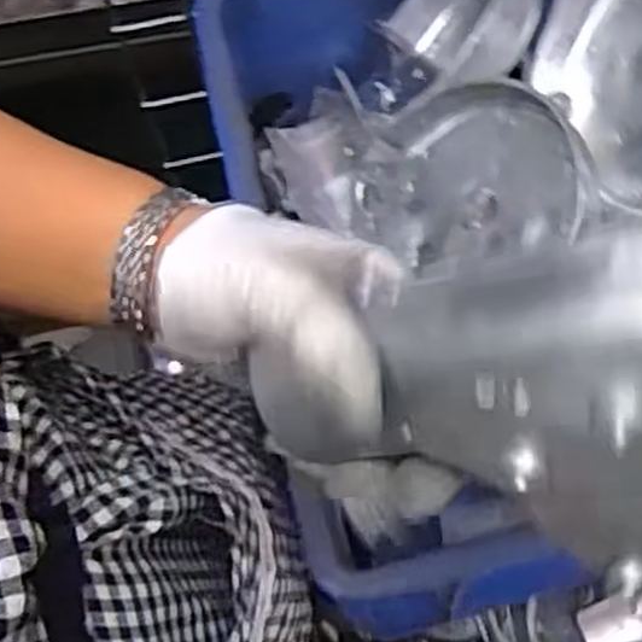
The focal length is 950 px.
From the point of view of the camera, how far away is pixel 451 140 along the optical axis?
52.5 cm

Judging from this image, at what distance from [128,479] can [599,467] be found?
0.199 m

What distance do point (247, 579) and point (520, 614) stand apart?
44.4 centimetres

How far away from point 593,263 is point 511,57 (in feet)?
1.054

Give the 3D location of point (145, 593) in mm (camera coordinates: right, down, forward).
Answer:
(-67, 104, 381)

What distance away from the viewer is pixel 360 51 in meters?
0.700

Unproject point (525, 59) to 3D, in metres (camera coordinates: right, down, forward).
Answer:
(0.116, -0.148, 0.523)

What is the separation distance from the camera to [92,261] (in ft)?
1.116

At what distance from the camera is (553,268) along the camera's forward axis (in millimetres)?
231

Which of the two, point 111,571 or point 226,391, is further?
point 226,391

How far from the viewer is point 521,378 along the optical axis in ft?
0.776

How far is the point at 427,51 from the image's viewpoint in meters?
0.635

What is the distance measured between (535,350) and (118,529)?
20.3 centimetres

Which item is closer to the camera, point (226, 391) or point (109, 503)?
point (109, 503)

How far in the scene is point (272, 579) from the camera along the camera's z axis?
0.428 meters

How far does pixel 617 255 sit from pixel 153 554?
0.256 metres

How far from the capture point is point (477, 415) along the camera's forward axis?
0.256 meters

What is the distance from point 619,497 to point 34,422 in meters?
0.238

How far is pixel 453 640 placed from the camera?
0.839 metres

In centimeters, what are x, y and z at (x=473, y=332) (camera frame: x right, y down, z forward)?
(3.9, 0.3, 24.3)
